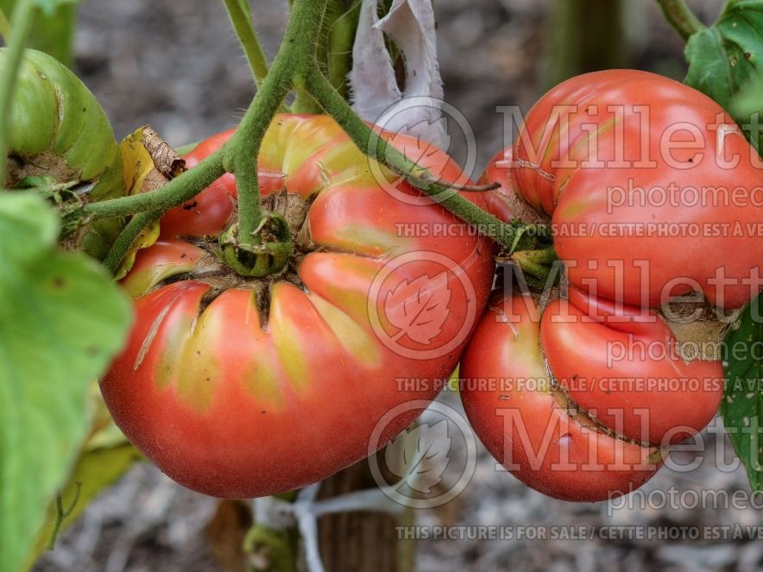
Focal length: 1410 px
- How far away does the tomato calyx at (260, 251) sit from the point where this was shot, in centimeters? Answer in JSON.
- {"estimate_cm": 35.7}
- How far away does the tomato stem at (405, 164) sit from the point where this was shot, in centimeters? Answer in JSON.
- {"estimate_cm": 35.9}
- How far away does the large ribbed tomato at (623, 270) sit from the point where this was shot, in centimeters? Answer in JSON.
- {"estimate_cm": 36.2}
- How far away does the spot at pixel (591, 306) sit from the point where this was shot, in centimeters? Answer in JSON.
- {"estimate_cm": 37.2}
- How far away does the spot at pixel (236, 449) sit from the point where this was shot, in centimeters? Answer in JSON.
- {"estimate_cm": 34.9}
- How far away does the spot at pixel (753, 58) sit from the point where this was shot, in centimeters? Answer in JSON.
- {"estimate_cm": 40.7}
